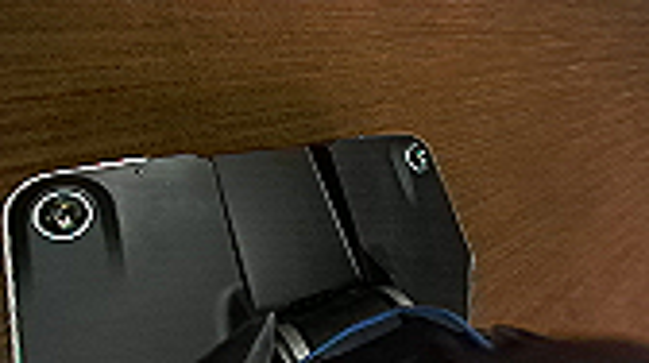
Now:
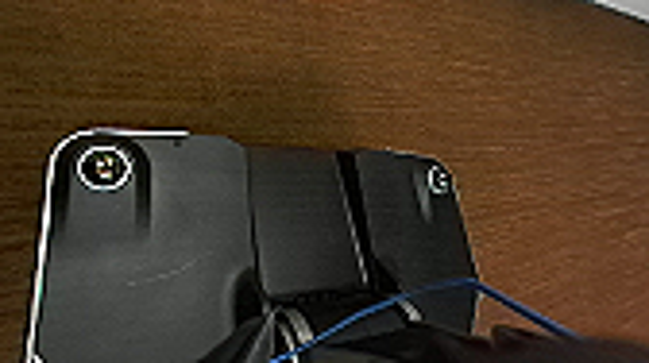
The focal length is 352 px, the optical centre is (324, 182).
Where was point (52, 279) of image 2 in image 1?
[30, 342]
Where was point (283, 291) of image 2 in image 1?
[275, 301]
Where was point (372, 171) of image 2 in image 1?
[350, 162]
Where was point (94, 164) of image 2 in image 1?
[51, 212]
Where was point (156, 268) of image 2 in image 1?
[139, 307]
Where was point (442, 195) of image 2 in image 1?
[422, 173]
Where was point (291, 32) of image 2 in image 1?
[245, 20]
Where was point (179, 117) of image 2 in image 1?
[141, 132]
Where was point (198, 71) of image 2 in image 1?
[153, 78]
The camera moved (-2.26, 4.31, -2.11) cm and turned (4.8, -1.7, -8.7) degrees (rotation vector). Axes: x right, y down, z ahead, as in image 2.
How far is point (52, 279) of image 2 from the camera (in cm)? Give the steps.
In image 1: (30, 342)
Lens distortion: small
Without the rotation = (30, 342) rotated by (-4.8, 1.7, 8.7) degrees = (14, 327)
Shift in y = 327 - 279 = 48 px
Pixels from centre = 327 - 182 = 145 px
Depth = (focal length * move down - pixels from centre * move ahead) / shift = (352 * 4.31 - 145 * (-2.11)) / 48 = (1517.12 - (-305.95)) / 48 = 1823.07 / 48 = 38.0 cm
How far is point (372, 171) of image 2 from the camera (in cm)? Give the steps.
In image 1: (350, 162)
Lens distortion: small
Without the rotation = (350, 162) rotated by (-4.8, 1.7, 8.7) degrees = (361, 196)
Shift in y = 196 - 171 = 25 px
Pixels from centre = 196 - 182 = 14 px
Depth = (focal length * move down - pixels from centre * move ahead) / shift = (352 * 4.31 - 14 * (-2.11)) / 25 = (1517.12 - (-29.54)) / 25 = 1546.66 / 25 = 61.9 cm
